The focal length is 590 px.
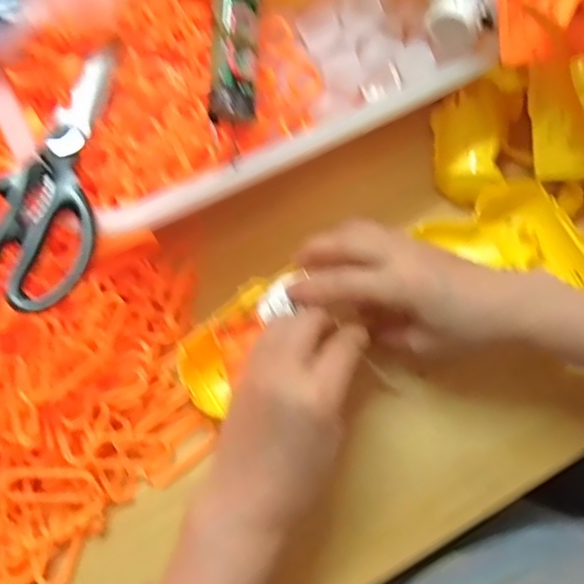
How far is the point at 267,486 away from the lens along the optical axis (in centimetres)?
33.9

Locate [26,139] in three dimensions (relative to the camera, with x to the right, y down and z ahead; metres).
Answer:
(-0.176, -0.103, 0.394)

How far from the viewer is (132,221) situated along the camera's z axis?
40.2 cm

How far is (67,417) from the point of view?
39.7cm

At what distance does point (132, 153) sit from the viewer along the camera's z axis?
0.40 meters

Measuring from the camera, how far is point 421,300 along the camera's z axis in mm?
368

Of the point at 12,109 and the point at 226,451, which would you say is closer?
the point at 226,451

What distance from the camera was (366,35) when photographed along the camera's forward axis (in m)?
0.42

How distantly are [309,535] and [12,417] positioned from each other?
0.20 m

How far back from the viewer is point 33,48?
39.5 centimetres

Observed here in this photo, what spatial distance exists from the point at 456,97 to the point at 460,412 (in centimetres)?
25.6

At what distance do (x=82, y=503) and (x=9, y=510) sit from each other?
0.04 metres

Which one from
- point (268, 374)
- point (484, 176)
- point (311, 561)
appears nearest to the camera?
point (268, 374)

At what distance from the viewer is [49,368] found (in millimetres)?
384

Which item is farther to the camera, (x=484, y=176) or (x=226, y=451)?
(x=484, y=176)

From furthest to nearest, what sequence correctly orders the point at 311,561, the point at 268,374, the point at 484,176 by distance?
the point at 484,176, the point at 311,561, the point at 268,374

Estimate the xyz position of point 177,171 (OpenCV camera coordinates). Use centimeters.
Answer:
(-7.5, -8.1, 38.9)

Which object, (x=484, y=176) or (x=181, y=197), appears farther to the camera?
(x=484, y=176)

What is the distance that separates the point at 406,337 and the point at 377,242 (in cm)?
6.6

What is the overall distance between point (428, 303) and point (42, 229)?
239 mm

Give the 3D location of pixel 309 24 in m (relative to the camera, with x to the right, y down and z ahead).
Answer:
(0.013, -0.199, 0.415)

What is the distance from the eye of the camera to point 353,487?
40.4cm

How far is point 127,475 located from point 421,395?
208mm
